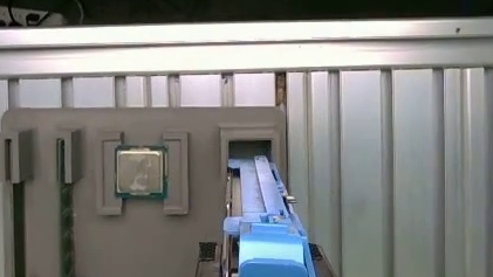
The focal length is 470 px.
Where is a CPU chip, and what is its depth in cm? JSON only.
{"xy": [141, 172], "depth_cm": 32.4}
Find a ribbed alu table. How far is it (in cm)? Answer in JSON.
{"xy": [424, 182], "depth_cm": 35.0}
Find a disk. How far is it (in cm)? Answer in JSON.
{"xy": [261, 200], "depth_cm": 17.9}
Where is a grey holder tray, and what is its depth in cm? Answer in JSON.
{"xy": [83, 134], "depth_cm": 33.1}
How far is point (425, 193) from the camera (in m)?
0.350
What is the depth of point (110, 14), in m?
1.159
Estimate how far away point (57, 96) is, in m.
0.341
